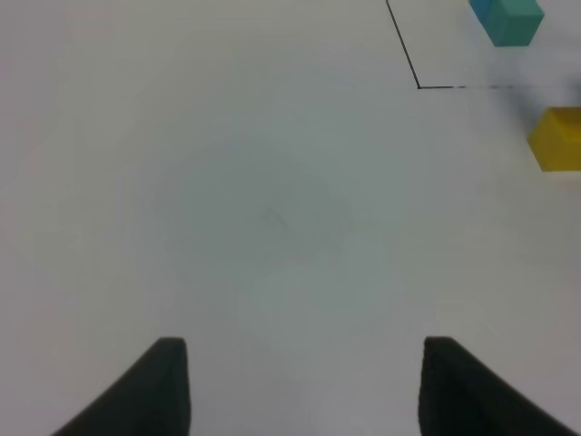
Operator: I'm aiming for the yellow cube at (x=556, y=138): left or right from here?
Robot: right
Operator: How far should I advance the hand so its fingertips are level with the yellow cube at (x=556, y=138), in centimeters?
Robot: 35.8 centimeters
